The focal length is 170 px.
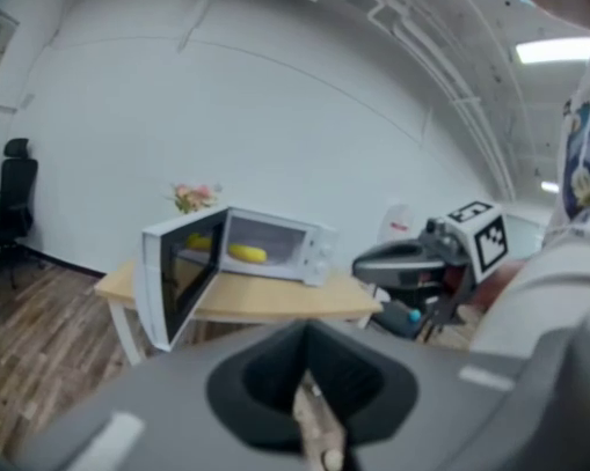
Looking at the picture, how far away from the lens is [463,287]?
0.14m

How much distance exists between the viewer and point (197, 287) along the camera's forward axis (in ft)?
1.38

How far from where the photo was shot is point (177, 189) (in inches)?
23.97

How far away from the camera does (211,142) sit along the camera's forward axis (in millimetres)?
1137

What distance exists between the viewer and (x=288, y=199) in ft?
4.63

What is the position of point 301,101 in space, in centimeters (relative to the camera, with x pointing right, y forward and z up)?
(4.6, 121.6, 109.9)

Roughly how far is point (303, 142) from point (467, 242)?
1413 mm

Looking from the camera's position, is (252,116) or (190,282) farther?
(252,116)

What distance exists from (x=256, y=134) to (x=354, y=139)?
2.827ft

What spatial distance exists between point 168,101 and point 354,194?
68.48 inches

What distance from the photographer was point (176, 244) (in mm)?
264

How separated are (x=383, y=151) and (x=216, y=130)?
1.52m

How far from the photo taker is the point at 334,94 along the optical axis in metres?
1.26

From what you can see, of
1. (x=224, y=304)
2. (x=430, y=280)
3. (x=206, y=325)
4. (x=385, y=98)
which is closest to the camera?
(x=430, y=280)

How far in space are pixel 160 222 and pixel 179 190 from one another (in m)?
0.83

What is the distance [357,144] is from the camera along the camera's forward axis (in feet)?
4.73

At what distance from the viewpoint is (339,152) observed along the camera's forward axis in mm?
1416

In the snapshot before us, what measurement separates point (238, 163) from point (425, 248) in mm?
1324

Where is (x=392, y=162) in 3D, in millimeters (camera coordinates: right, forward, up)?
(1012, 1593, 768)

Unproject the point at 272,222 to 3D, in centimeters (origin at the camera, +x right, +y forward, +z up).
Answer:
(-7.7, 60.2, 4.4)

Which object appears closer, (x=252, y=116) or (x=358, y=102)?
(x=252, y=116)

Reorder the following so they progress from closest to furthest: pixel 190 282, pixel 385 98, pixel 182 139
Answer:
pixel 190 282
pixel 182 139
pixel 385 98

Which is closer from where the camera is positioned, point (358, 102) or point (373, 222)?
point (358, 102)
